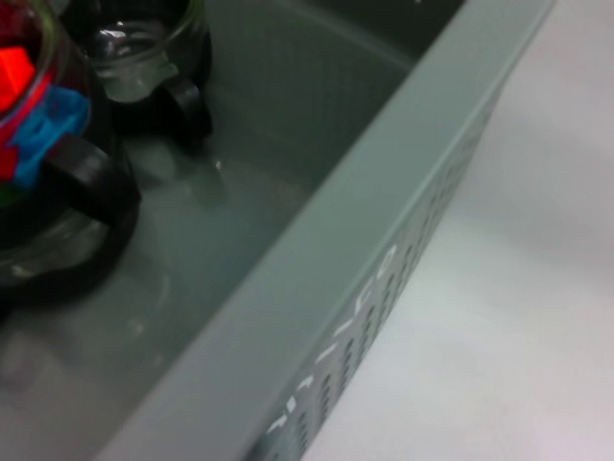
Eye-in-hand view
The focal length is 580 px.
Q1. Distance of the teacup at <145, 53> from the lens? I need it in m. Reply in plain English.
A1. It's 0.23 m away.

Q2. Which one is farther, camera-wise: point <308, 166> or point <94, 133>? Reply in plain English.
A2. Farther: point <308, 166>

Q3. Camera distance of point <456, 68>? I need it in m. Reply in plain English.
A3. That's 0.08 m.

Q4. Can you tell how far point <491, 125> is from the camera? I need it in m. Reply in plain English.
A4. 0.27 m from the camera.

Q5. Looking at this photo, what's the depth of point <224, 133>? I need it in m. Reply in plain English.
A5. About 0.27 m from the camera.

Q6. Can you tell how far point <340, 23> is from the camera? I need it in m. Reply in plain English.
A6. 0.30 m from the camera.

